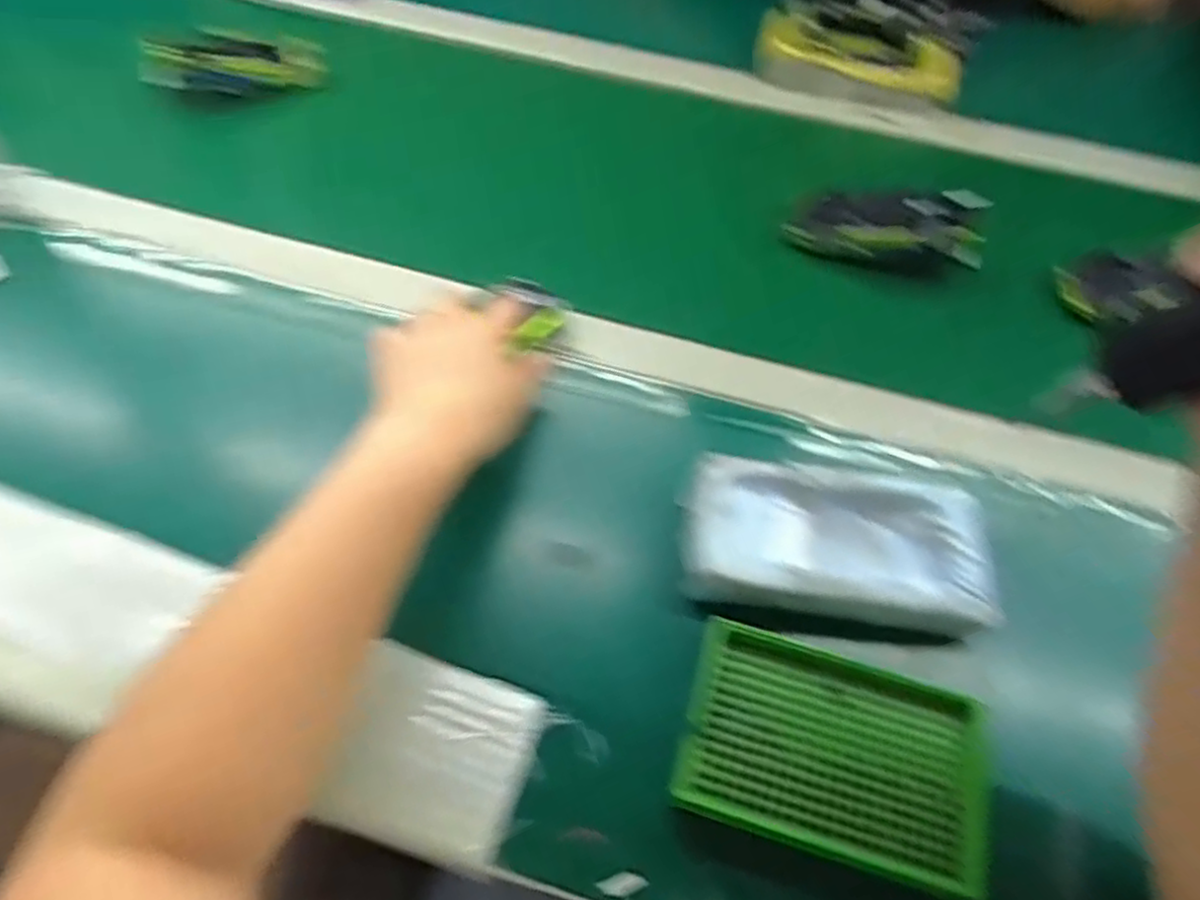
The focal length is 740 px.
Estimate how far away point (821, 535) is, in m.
0.408
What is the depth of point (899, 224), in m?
0.547
